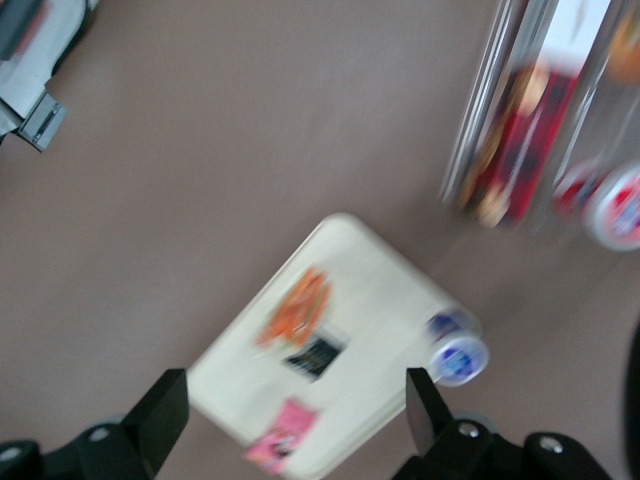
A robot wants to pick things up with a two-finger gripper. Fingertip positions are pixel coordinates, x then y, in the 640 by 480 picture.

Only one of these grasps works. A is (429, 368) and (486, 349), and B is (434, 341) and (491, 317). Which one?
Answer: A

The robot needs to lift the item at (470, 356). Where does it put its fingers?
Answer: [[421, 357], [487, 337]]

